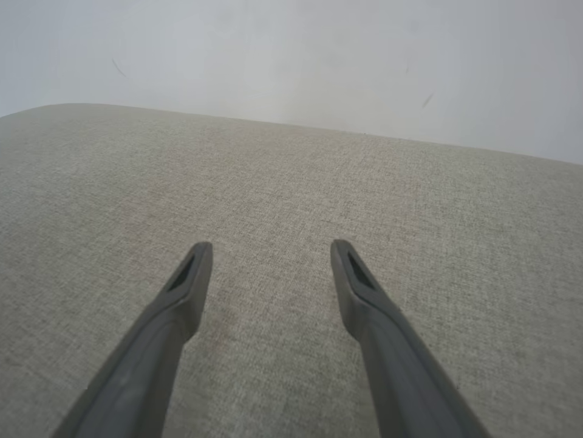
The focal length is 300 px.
<question>camera to the pale wall at [282, 55] longer than camera to the spot at [334, 373]? Reply YES or NO.</question>
<answer>YES</answer>
<question>what is distance of the spot at [392, 328] to the camera
(Unit: m) Digits only.</question>
<answer>0.072</answer>
<question>Taking depth into account, what's the distance between the pale wall at [282, 55] and the spot at [446, 287] (m)? Digits only.</question>
<answer>0.423</answer>
<question>Does the spot at [453, 102] or the spot at [74, 191] sit farther from the camera?</question>
<answer>spot at [453, 102]</answer>
<question>Guess how far the spot at [210, 368] is from the lens. (Unit: m) Digits only.</question>
<answer>0.103</answer>
<question>Compare the spot at [446, 287] with the spot at [339, 177]: which one is closer to the camera?</question>
<answer>spot at [446, 287]</answer>
